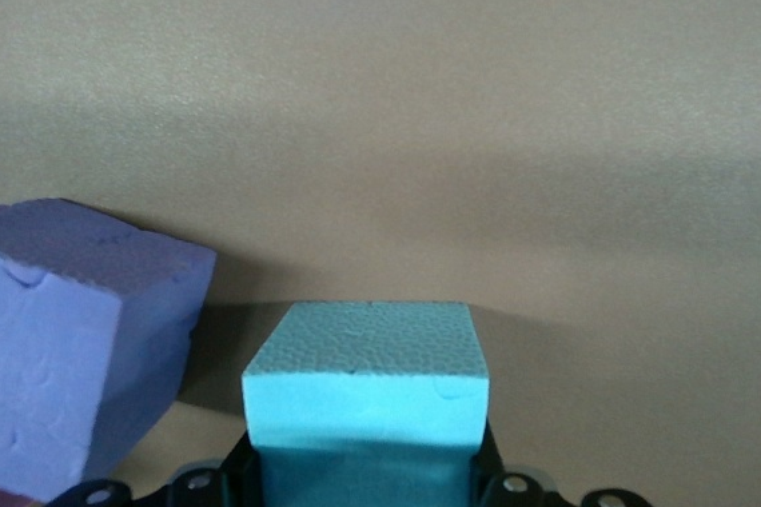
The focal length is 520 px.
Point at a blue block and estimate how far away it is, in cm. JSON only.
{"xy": [87, 300], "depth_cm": 12.1}
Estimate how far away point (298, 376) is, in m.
0.121
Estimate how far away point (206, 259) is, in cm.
16.8
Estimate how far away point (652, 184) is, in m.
0.167
